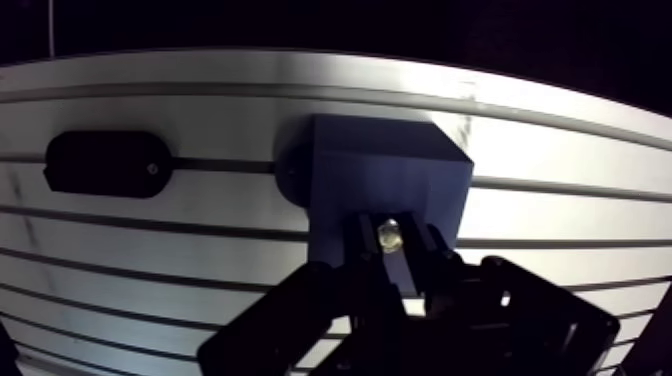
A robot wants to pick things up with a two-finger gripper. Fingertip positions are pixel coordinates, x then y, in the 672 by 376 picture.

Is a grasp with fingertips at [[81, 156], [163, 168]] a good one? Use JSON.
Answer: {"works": false, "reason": "too_narrow"}

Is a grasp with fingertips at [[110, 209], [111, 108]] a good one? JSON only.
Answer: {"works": true}

